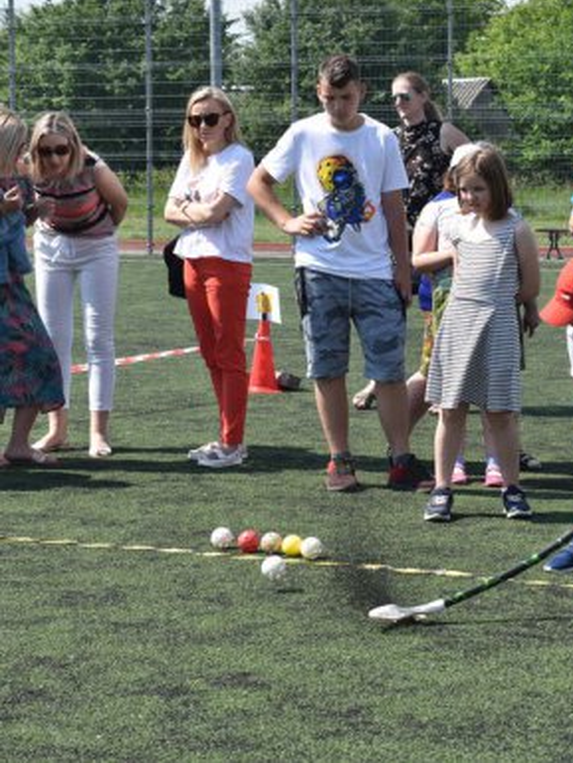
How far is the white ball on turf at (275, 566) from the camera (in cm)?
597.3
